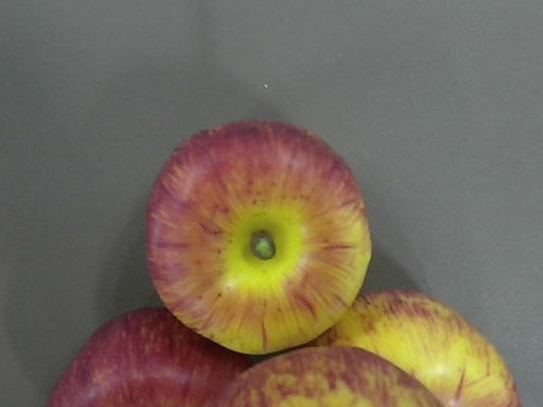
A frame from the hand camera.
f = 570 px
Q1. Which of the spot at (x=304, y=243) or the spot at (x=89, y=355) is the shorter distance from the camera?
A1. the spot at (x=304, y=243)

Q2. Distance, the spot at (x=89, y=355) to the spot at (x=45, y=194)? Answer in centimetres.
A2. about 6.8 centimeters

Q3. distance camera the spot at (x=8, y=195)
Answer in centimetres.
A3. about 21.5 centimeters

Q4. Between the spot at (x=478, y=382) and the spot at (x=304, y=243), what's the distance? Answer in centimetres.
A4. about 6.7 centimeters

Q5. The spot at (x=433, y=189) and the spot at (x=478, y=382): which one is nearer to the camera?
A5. the spot at (x=478, y=382)

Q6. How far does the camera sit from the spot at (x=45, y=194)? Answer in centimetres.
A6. about 21.4 centimeters

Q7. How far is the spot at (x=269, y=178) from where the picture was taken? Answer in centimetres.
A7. about 15.0 centimeters

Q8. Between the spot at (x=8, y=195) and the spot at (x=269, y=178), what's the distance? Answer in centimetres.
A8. about 11.7 centimeters

